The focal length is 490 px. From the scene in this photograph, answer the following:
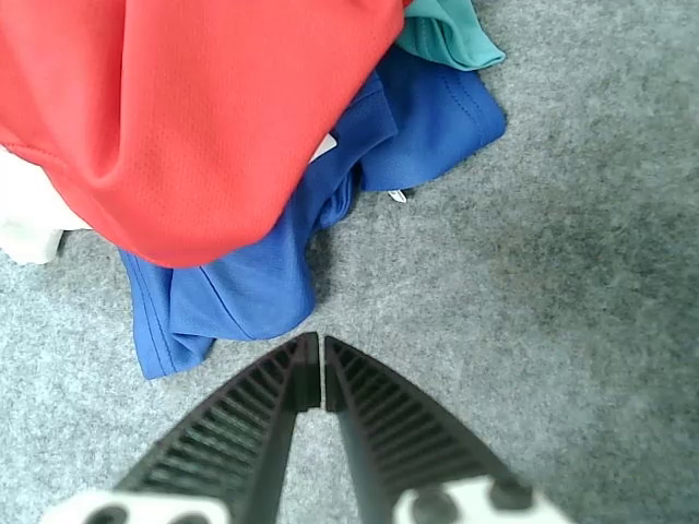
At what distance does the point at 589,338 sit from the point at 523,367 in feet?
0.104

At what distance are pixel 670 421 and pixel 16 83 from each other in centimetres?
28.1

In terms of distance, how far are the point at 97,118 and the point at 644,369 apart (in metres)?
0.233

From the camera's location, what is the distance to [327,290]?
9.87 inches

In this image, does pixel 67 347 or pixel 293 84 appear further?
pixel 67 347

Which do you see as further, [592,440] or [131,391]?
[131,391]

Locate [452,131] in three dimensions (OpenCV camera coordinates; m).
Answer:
(0.047, -0.059, 0.223)

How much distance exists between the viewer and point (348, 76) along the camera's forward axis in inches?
5.36

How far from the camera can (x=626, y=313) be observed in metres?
0.223

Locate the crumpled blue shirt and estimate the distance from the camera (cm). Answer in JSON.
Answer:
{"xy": [252, 284], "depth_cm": 22.9}

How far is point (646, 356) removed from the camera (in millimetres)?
220

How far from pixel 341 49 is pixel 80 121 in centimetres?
7.2

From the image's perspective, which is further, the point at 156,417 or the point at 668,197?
the point at 156,417

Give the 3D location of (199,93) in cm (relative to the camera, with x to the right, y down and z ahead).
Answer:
(-3.9, -4.5, 13.1)

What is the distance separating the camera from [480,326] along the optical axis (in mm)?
235

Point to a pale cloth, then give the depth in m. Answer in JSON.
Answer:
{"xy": [27, 229], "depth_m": 0.264}

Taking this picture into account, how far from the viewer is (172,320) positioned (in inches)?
9.98

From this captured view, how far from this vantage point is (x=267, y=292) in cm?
22.8

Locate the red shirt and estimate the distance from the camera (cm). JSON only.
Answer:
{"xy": [220, 109], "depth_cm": 13.3}

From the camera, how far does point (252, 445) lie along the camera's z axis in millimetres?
89

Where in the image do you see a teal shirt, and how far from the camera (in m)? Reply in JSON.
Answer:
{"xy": [448, 37], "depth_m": 0.212}
